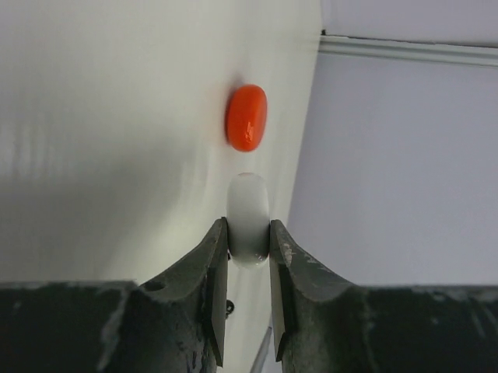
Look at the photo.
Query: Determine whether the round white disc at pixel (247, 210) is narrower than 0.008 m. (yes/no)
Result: No.
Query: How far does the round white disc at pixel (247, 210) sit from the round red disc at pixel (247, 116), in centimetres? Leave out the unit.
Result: 9.2
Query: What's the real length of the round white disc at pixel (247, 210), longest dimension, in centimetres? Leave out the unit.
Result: 4.3
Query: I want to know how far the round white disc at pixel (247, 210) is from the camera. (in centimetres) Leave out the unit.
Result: 13.4
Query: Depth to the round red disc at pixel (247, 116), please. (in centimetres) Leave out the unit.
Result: 20.5
